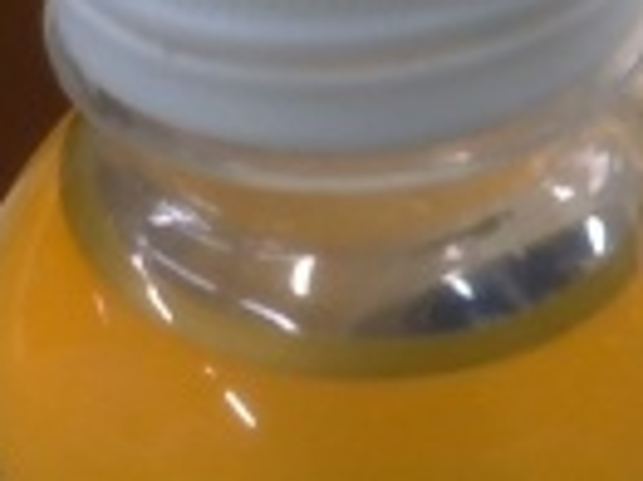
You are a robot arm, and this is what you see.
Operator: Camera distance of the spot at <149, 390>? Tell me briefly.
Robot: About 66 millimetres from the camera.
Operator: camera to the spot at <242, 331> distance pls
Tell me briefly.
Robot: 64 millimetres, roughly.
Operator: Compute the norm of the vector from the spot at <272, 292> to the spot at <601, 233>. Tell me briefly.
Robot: The distance is about 21 millimetres.
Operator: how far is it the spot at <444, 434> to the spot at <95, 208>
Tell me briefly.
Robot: Roughly 27 millimetres in a straight line.
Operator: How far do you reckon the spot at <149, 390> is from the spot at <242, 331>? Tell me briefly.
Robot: 7 millimetres or so.
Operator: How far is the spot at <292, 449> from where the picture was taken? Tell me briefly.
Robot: The depth is 64 millimetres.
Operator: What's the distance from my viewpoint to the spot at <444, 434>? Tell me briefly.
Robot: About 64 millimetres from the camera.
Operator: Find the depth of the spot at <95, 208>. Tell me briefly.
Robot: That's 69 millimetres.
